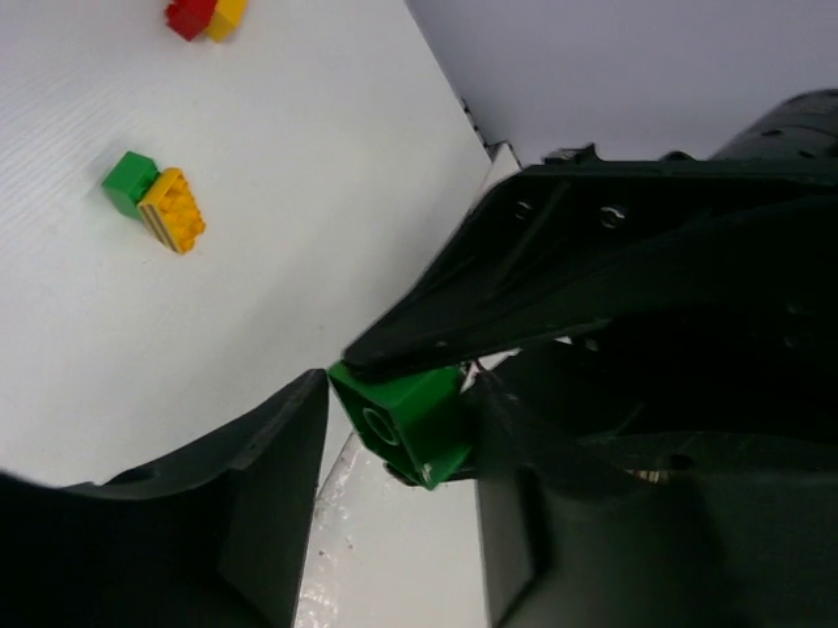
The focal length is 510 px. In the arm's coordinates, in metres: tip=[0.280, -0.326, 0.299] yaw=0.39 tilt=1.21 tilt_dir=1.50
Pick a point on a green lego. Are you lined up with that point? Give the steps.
Green lego: at (417, 419)
Where the gripper would land if it went straight down: (395, 380)
Offset right in the image ≈ -0.013 m, after correcting for the viewing angle (in raw pixels, the point is right of the landing spot)
Offset up in the image ≈ -0.010 m
Image right, in the arm's axes = (cos(yaw), sin(yaw)) = (cos(0.39), sin(0.39)) = (0.925, 0.380)
Image up, in the arm's axes = (-sin(yaw), cos(yaw)) = (-0.380, 0.925)
Move = offset right · image right + offset up · image up = -0.013 · (0.925, 0.380) + (-0.010) · (-0.380, 0.925) = (-0.008, -0.014) m
New position = tip + move = (0.280, -0.326) + (-0.008, -0.014) = (0.272, -0.340) m
Length of the move = √((-0.008)² + (-0.014)²) = 0.016 m
Lined up (within 0.02 m)? 0.016 < 0.02, so yes
